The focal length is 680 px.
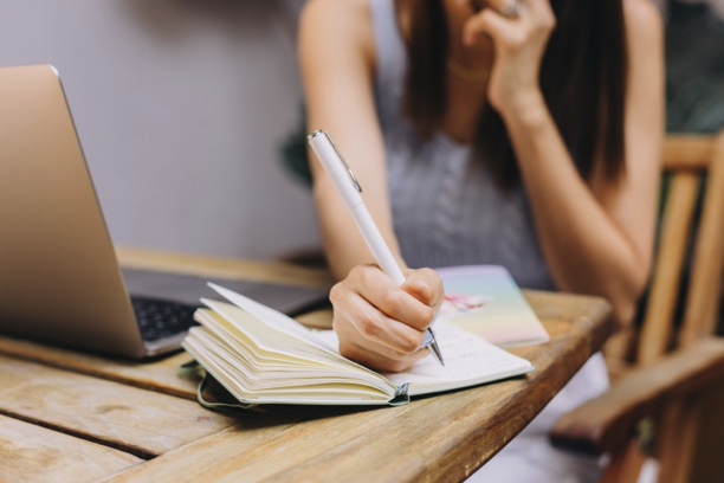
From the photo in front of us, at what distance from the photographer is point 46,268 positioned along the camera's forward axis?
557 millimetres

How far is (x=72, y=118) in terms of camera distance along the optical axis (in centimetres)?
46

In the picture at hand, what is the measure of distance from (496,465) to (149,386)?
0.38 m

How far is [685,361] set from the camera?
2.80 ft

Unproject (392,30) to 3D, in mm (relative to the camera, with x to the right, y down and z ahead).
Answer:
(50, -348, 1124)

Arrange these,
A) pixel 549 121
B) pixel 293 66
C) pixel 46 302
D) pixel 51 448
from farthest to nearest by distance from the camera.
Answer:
pixel 293 66 → pixel 549 121 → pixel 46 302 → pixel 51 448

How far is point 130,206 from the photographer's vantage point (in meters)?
1.90

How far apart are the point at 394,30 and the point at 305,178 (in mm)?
1059

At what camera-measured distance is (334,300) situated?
491 mm

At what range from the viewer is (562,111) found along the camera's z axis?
1051mm

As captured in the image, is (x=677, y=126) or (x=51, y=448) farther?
(x=677, y=126)

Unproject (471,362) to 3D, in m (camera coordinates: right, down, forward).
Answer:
(0.08, 0.09, 0.49)

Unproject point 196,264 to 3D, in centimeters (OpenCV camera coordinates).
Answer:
(-25, 3, 103)

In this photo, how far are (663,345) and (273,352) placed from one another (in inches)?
38.4

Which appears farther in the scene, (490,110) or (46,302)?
(490,110)

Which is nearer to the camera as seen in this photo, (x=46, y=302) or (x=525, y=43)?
(x=46, y=302)

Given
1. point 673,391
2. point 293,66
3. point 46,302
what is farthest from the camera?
point 293,66

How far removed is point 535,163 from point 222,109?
151 cm

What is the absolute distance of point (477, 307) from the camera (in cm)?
64

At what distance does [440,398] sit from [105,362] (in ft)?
0.99

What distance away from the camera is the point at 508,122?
3.11 ft

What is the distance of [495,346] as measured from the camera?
0.54 m

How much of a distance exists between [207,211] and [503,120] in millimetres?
1326
